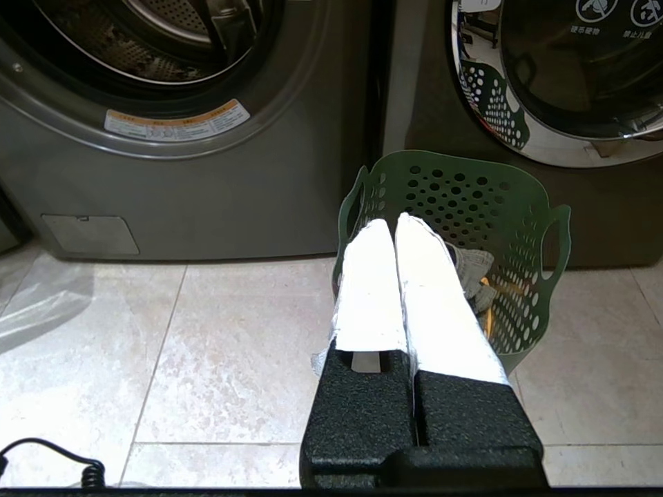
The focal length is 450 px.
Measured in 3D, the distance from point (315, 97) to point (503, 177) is 34.5 centimetres.
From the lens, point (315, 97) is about 73.1 centimetres away.
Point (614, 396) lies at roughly 81.3 centimetres from the camera.
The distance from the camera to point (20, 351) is 86.3 centimetres.
